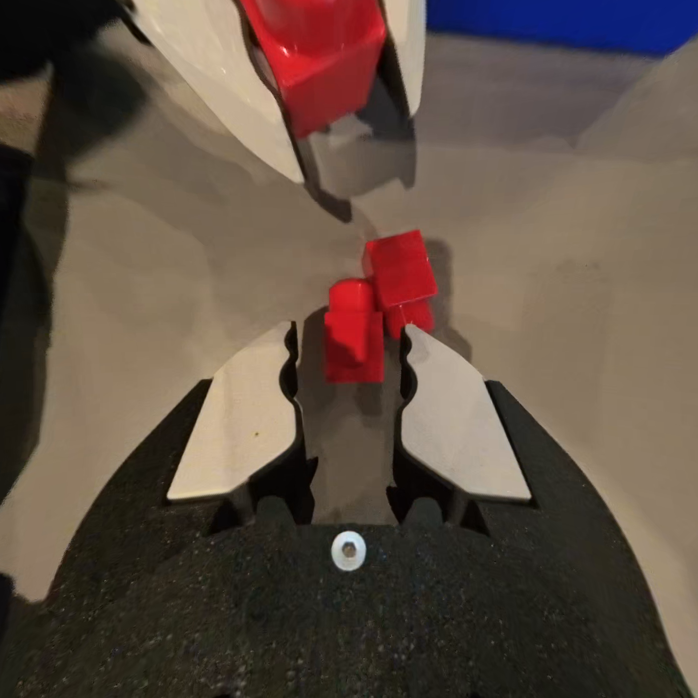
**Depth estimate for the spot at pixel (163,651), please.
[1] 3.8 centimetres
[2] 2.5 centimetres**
1

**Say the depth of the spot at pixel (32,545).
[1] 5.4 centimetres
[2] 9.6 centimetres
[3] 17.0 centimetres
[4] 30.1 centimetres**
3

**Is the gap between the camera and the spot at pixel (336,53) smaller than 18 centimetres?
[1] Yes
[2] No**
1

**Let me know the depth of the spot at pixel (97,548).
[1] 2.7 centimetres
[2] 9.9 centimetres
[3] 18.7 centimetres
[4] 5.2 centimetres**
4

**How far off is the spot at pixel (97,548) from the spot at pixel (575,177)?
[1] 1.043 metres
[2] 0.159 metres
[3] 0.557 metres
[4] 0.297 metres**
4

